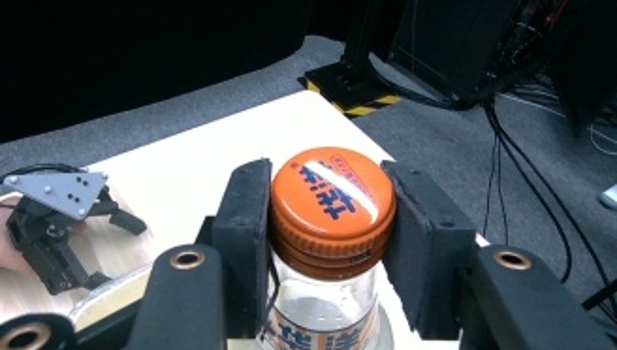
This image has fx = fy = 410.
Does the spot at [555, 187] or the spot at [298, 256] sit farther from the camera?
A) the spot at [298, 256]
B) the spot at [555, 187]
B) the spot at [555, 187]
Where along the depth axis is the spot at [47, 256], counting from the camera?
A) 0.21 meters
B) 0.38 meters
B) 0.38 meters
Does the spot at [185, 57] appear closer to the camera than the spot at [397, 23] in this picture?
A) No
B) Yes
B) Yes
